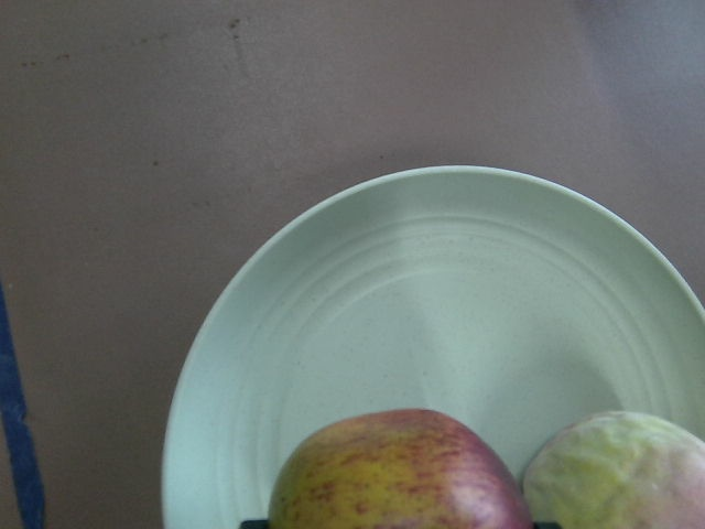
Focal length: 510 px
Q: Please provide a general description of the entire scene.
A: A pale green round plate rests on a brownish-grey surface, with two fruit-like objects at the bottom of the view. One is red and yellow with a smooth, shiny skin, while the other, to its right, is pale green and pink with a wrinkled look. A strip of blue material, resembling tape, is visible along the left edge.
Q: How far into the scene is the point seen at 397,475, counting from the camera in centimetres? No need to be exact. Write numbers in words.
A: Fourteen centimetres.
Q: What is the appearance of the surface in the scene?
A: The surface is a plain, brownish-grey tabletop with a few small dark marks.
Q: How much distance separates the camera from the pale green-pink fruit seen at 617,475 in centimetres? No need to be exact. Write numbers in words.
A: Seventeen centimetres.
